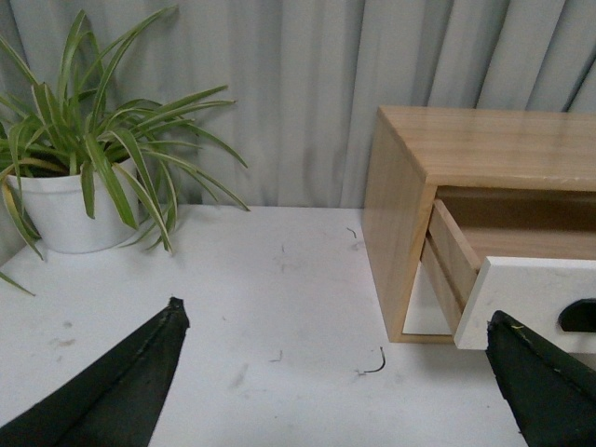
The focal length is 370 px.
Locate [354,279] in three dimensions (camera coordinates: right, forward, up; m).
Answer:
(0.080, 0.531, -0.073)

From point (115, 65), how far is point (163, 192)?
0.208m

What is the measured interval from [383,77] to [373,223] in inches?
8.76

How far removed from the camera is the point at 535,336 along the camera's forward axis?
0.086 meters

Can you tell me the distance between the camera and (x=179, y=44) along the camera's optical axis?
561 mm

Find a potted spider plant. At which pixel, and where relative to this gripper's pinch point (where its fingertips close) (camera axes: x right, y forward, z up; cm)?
[65,199], offset (-31.7, 38.8, 6.0)

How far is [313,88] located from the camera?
0.583m

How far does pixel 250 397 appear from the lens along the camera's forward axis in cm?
36.6

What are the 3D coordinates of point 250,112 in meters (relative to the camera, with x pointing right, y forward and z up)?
(-0.077, 0.613, 0.192)

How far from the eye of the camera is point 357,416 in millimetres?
351

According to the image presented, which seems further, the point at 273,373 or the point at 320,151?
the point at 320,151

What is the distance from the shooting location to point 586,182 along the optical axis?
1.040 feet

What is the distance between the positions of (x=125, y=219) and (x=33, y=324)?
0.160 metres

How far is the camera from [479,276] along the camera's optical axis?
0.241 metres

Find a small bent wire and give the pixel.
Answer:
(384, 361)

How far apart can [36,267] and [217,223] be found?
27.2 cm

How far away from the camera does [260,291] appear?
1.651 feet

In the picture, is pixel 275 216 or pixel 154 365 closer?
pixel 154 365

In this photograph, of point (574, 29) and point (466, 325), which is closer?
point (466, 325)
